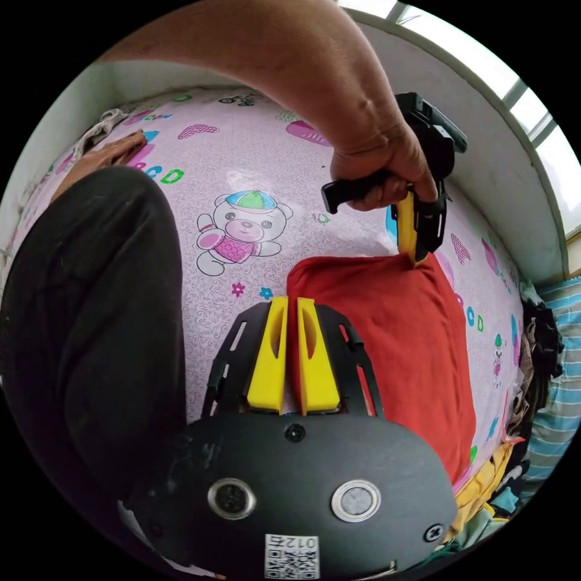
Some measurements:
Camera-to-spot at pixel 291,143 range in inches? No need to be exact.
About 12 inches from the camera.
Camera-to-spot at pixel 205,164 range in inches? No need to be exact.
About 10 inches from the camera.
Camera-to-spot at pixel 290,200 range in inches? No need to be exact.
About 10 inches from the camera.
